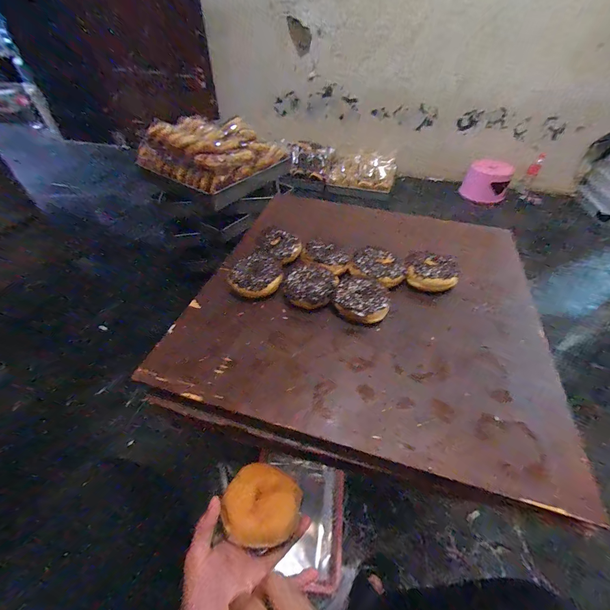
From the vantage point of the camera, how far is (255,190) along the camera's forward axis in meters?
1.049

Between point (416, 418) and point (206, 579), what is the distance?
0.944ft

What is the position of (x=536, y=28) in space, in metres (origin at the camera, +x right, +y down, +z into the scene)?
(1.201, -1.432, 1.504)

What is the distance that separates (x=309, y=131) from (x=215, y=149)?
1371 mm

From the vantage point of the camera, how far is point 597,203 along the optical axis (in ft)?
5.432

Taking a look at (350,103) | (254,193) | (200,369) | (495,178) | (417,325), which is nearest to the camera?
(200,369)

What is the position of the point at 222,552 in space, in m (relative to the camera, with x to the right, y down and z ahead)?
(-0.087, 0.263, 0.308)

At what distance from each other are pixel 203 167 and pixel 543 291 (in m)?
1.459

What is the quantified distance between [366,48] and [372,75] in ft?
0.435

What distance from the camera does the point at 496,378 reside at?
0.409m

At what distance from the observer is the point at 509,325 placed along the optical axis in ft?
1.567

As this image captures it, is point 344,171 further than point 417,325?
Yes

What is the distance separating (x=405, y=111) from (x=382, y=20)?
459mm

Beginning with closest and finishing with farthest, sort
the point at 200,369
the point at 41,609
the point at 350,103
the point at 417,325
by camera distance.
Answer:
1. the point at 41,609
2. the point at 200,369
3. the point at 417,325
4. the point at 350,103

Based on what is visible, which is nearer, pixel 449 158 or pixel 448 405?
pixel 448 405

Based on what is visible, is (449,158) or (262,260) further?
(449,158)

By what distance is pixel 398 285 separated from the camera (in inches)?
20.25

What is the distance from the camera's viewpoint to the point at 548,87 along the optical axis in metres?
1.609

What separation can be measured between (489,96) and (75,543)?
7.833 ft

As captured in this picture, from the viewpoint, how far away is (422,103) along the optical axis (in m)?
1.747

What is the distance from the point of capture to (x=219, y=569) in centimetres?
30.2

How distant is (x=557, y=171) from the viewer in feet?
5.714

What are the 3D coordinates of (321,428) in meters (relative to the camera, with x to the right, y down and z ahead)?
(0.021, 0.155, 0.364)
